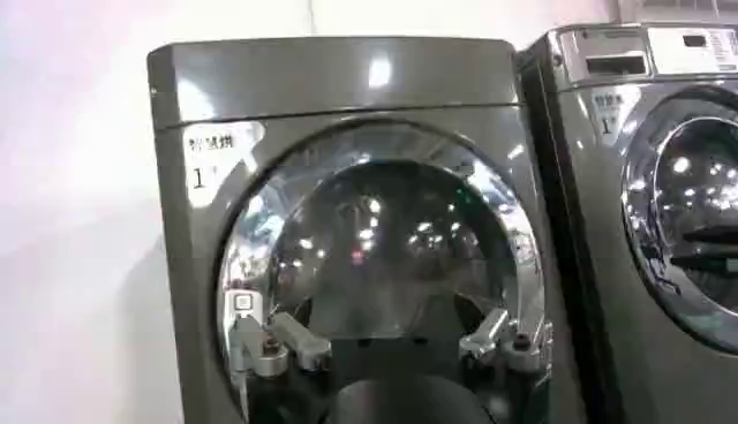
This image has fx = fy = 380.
For this image, is pixel 292,171 less than 75 cm away from the camera? Yes or no?
Answer:
yes
Could you check which is nearer to the camera, pixel 58,343 or pixel 419,241? Reply in plain English.
Answer:
In the depth comparison of pixel 58,343 and pixel 419,241, the closer one is pixel 419,241.
Say whether pixel 178,263 sits closer to the lens than pixel 602,221 does. Yes or no?
Answer:
yes
distance pixel 292,171 and pixel 58,343
Report lengths in centimetres. Reply in plain English.
Answer:
Pixel 292,171 and pixel 58,343 are 101.3 cm apart.
Find the distance between pixel 121,369 and the camera. Report lengths in centimetres. Reply in plain English.
Answer:
The depth of pixel 121,369 is 110.4 cm.
Guess how far pixel 683,211 is from the lens. Report lengths in centimetres. Reply in plain English.
Answer:
Along the camera's viewing axis, pixel 683,211 is 78.8 cm out.
How long would a straight line from pixel 683,211 to pixel 178,263 be (centimetres)? Reply in plain English.
Answer:
The vector from pixel 683,211 to pixel 178,263 has a length of 96.9 cm.
Tell me the distance between pixel 121,369 and pixel 419,241. Report lengths in centimetres. Reply in plain English.
Answer:
The Euclidean distance from pixel 121,369 to pixel 419,241 measures 101.0 cm.
